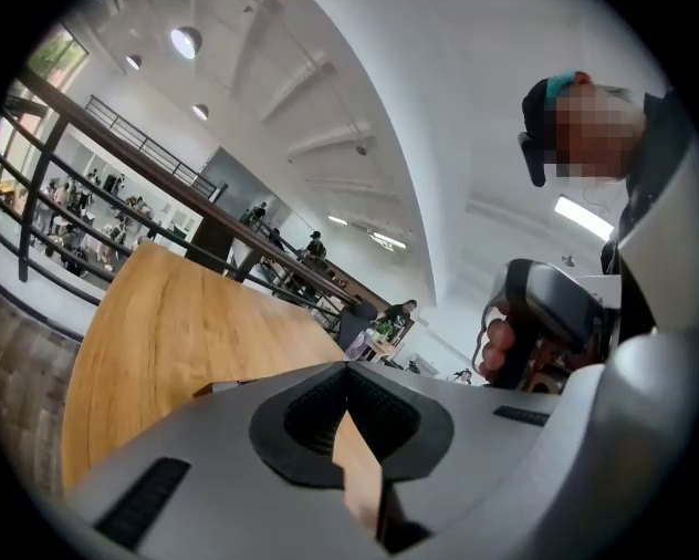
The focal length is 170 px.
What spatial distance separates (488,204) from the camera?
2079mm

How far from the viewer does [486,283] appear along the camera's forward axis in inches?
146.35

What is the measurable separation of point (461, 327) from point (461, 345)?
0.505 meters

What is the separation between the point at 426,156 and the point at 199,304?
189.7cm

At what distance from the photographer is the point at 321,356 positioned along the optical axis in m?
0.707

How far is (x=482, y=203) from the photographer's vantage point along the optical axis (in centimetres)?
213.4

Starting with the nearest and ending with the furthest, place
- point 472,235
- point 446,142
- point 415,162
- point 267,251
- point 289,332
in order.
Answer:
point 289,332, point 267,251, point 415,162, point 446,142, point 472,235

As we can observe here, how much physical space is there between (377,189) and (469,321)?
4176 mm

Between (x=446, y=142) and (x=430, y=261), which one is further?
(x=430, y=261)

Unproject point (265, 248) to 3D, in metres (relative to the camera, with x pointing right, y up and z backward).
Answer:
(-0.466, 0.177, -0.866)

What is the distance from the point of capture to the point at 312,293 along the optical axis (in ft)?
8.946

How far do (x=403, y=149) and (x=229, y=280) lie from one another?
1.421 m

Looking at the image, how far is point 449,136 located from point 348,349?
2302mm

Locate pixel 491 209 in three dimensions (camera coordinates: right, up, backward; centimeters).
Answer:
(223.6, 110.4, -205.4)

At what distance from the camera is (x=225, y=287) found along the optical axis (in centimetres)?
60.3

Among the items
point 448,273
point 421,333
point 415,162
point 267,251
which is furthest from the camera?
point 421,333

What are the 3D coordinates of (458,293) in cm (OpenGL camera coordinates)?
(310.2, -39.5, -427.5)

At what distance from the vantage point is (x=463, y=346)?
12.212ft

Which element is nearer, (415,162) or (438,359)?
(415,162)

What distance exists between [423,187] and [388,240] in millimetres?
3233

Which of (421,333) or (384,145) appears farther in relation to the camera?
(421,333)

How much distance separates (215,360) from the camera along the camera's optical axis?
306mm

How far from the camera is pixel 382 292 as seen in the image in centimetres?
546.1
